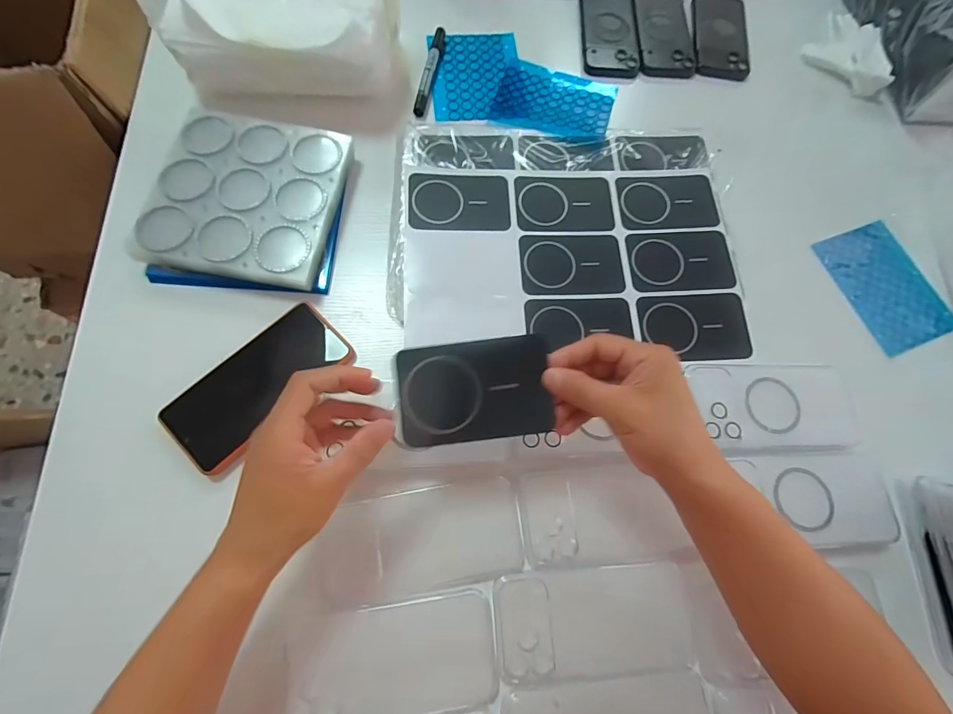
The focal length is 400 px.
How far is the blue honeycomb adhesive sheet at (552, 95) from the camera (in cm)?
50.0
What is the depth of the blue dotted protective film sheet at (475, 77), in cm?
50.6
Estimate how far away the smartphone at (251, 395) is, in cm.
37.1
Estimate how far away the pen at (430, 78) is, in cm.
49.8
